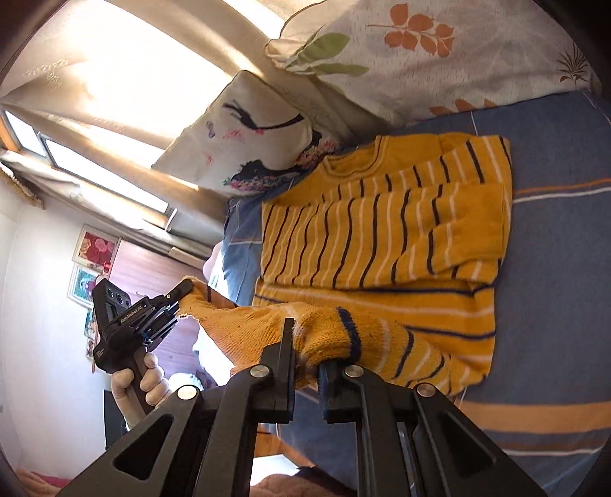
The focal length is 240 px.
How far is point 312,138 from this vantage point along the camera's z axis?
15.53 inches

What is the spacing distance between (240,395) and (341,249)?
254 mm

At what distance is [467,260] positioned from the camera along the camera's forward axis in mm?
167

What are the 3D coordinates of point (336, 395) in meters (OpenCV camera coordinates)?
(0.012, 0.046, 0.072)

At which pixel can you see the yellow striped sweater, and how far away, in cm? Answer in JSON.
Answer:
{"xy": [382, 237], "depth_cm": 25.8}

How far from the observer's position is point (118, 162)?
0.53m

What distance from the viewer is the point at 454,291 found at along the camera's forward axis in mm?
182

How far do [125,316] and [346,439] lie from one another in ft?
0.97

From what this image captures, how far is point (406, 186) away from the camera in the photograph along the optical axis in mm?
260

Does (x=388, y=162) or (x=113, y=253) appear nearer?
(x=388, y=162)

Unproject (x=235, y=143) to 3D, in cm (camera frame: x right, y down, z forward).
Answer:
(-11.4, -20.6, 35.7)

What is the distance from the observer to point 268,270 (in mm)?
418

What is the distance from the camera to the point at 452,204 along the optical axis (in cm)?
18.7

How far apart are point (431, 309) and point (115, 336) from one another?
1.155 ft

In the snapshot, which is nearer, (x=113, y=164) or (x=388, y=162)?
(x=388, y=162)

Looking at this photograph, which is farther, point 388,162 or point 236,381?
point 388,162

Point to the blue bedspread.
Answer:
[554, 306]

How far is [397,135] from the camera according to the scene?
309 millimetres

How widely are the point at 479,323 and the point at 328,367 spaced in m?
0.16
